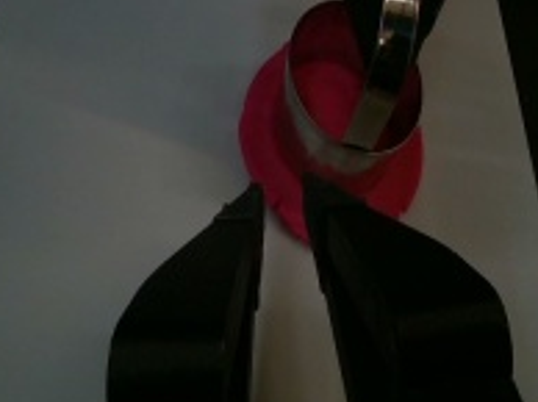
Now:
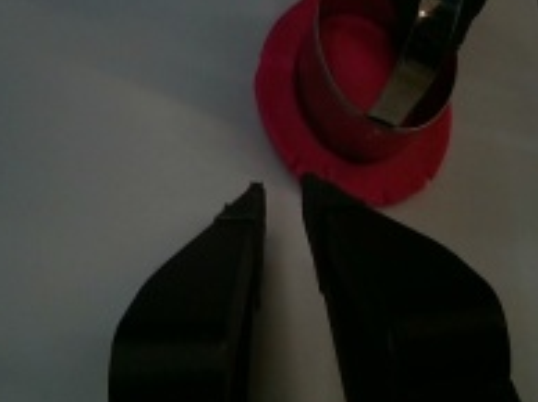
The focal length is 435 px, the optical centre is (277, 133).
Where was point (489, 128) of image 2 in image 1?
[457, 151]
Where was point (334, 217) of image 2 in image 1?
on the gripper
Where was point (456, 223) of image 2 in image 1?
hidden
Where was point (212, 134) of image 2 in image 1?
[197, 170]
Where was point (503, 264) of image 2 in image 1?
hidden
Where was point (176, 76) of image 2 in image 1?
[163, 118]
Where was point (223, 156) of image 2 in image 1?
[208, 191]
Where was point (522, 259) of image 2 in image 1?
[490, 272]
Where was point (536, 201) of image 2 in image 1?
[503, 217]
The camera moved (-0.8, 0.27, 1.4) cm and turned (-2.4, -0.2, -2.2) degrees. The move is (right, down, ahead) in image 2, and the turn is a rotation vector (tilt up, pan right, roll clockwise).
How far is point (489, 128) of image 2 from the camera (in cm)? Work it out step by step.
Match in image 1: (457, 151)
Lens distortion: small
Without the rotation = (457, 151) rotated by (2.4, 0.2, 2.2) degrees = (458, 140)
Disparity in x = 458 - 489 = -31 px
Pixels from centre = 458 - 277 = 181 px
Depth = (focal length * move right - pixels from centre * move ahead) / disparity = (435 * (-0.8) - 181 * 1.4) / (-31) = (-348 - 253.4) / (-31) = -601.4 / (-31) = 19.4 cm
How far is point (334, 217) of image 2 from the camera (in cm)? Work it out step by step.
Match in image 1: it moves with the camera, so can't triangulate
Estimated depth ~ 11.0 cm
